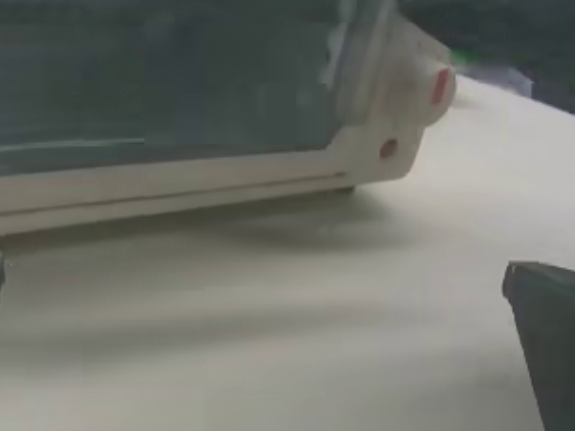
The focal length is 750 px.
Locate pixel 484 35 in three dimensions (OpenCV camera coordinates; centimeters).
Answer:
(7.0, -6.4, 27.8)

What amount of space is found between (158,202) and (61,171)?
5.0cm

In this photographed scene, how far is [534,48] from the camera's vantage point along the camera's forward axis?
0.276 m

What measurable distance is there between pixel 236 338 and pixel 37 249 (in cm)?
9.3

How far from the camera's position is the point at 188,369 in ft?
0.869

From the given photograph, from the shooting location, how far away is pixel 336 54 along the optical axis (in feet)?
1.209

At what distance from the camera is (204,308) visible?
300mm

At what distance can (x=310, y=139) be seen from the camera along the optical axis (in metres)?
0.375

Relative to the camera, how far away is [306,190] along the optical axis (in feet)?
1.228

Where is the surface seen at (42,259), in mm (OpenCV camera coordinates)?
(-101, 18, 301)

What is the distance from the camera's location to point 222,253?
0.340 meters

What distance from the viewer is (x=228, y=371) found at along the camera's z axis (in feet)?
0.883

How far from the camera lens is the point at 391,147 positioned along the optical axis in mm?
403

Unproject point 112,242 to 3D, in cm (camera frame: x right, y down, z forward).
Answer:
(-7.7, 1.2, 32.5)
